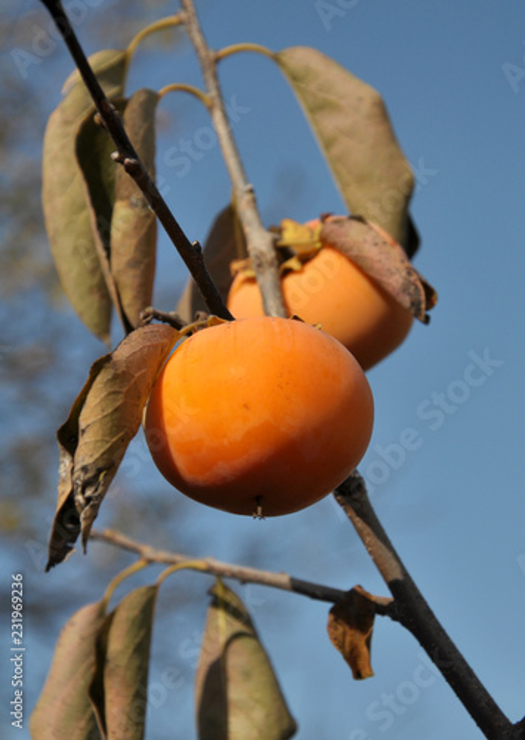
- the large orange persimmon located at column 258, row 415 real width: 0.06 m
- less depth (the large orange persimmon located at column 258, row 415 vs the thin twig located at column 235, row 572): the large orange persimmon
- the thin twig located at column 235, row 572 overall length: 0.12 m
